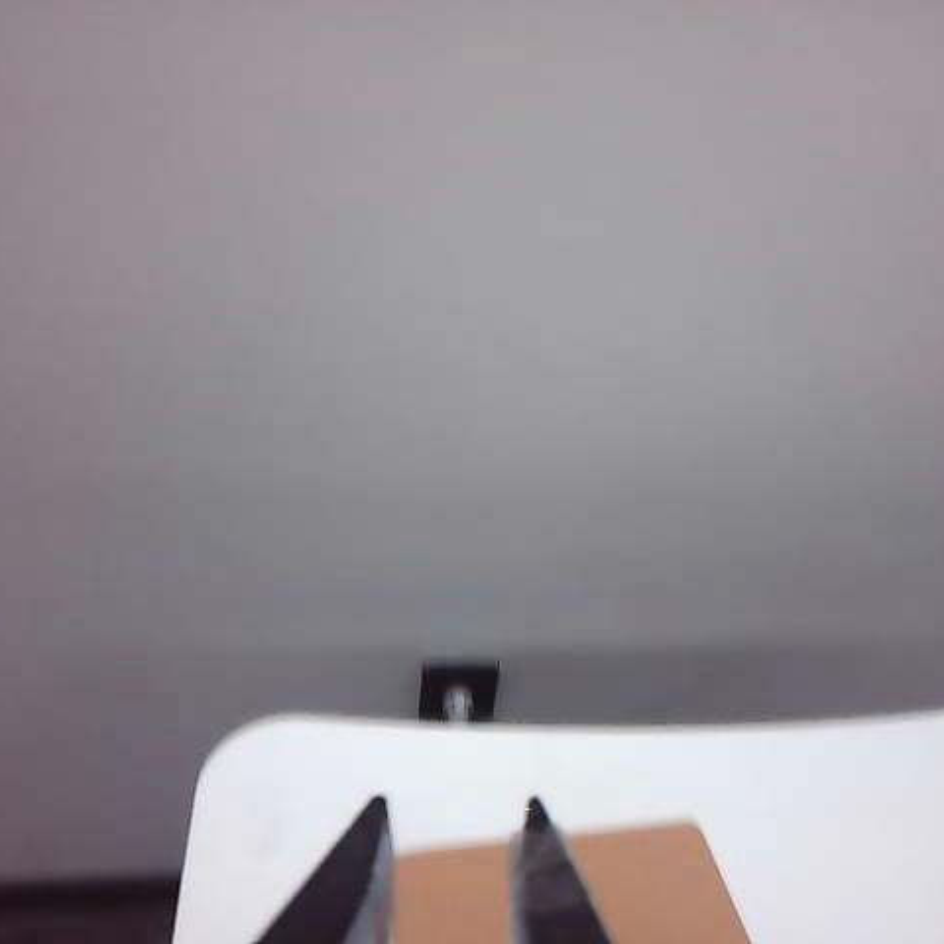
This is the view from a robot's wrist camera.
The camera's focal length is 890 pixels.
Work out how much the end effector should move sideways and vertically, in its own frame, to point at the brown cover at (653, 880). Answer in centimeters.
right: 6.8, then down: 35.0
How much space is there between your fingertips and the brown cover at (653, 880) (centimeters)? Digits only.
43.9
